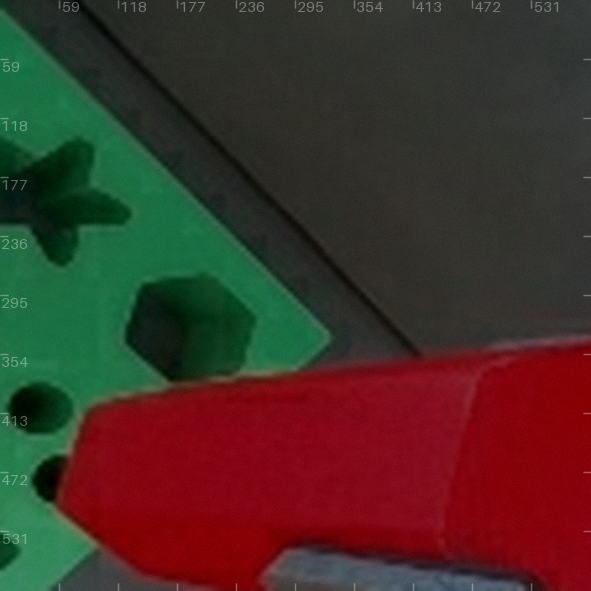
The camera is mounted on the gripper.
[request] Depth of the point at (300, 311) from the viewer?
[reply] about 40.7 centimetres
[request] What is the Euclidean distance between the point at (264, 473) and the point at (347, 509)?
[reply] about 1.8 centimetres
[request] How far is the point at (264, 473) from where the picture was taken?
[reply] about 13.6 centimetres
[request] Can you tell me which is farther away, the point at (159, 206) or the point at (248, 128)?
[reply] the point at (248, 128)
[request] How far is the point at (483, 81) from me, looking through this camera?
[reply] about 42.8 centimetres
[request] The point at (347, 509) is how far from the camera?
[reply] about 12.1 centimetres
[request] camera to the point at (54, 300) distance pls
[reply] about 35.2 centimetres
